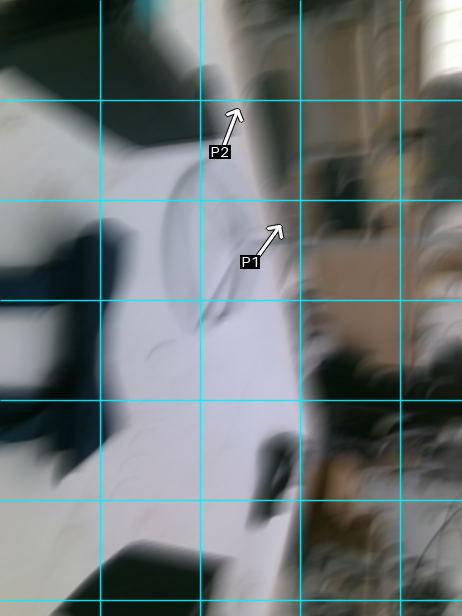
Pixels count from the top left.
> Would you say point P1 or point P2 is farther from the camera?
point P1
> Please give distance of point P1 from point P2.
2.16 m
